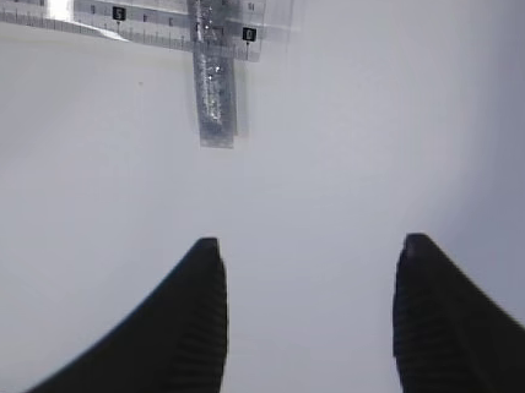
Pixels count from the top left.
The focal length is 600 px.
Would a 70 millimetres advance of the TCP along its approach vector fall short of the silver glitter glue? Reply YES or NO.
YES
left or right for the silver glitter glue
Going by the photo, left.
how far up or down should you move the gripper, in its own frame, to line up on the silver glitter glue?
Shift 17 millimetres up to line up.
